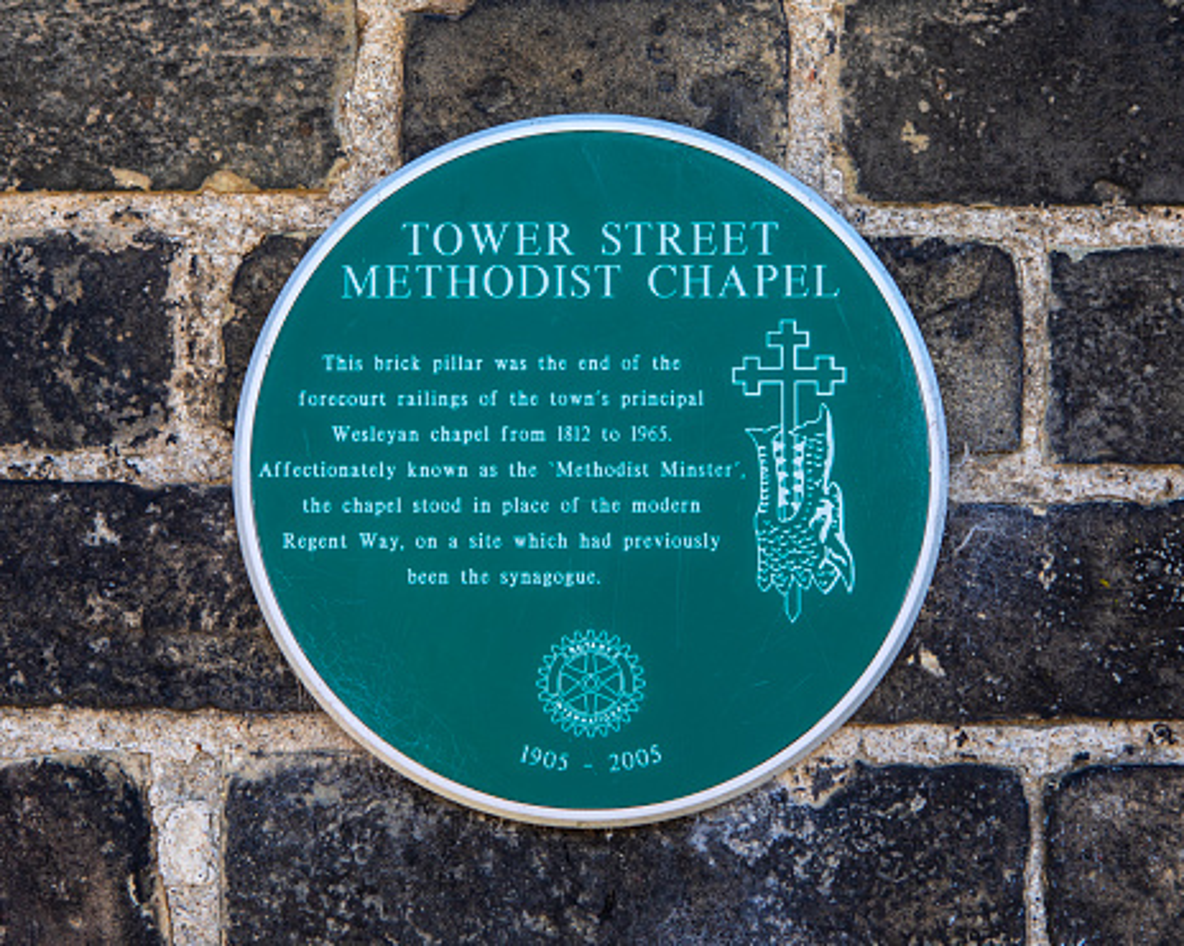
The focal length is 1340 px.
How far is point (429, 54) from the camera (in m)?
0.394
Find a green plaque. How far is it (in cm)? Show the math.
Position in the image: (588, 470)
Opposite edges: (241, 526), (940, 414)
Size in pixels = sqrt((940 - 241)^2 + (526 - 414)^2) = 708 px
Physical size ≈ 20.3 cm
Depth = focal length * physical size / size in pixels = 1340 * 20.3 / 708 = 38.4 cm
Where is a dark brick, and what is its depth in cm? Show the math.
Position in the image: (965, 335)
Opposite edges: (937, 240), (1004, 450)
Size in pixels = sqrt((1004 - 937)^2 + (450 - 240)^2) = 220 px
Physical size ≈ 6.5 cm
Depth = focal length * physical size / size in pixels = 1340 * 6.5 / 220 = 39.6 cm
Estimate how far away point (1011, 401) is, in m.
0.394
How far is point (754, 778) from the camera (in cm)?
38.0
